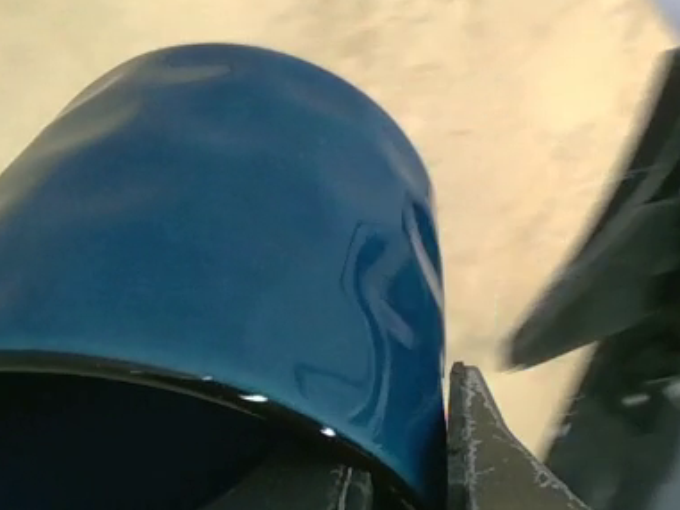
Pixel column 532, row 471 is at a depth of 0.09 meters.
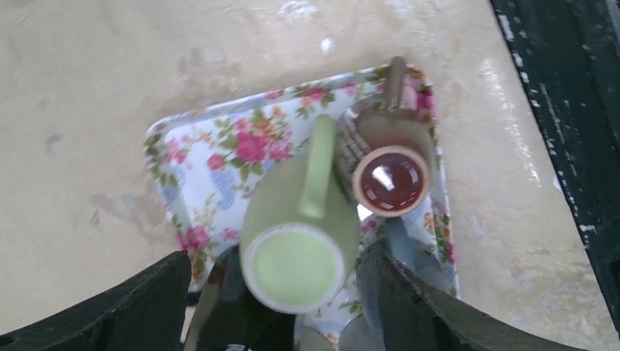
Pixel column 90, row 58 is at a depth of 0.30 meters.
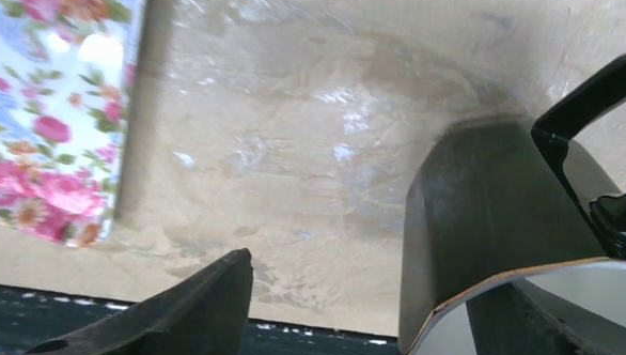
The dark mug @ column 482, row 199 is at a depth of 0.14 meters.
